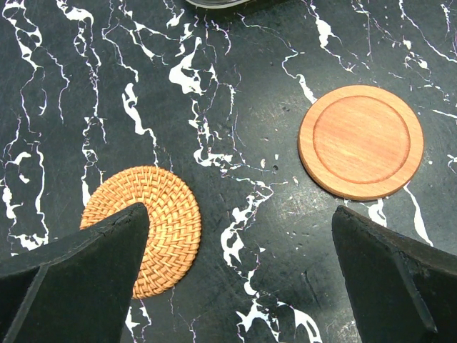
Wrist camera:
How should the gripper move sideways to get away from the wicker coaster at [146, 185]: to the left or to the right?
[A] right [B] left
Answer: A
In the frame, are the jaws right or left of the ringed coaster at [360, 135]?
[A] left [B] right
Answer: A
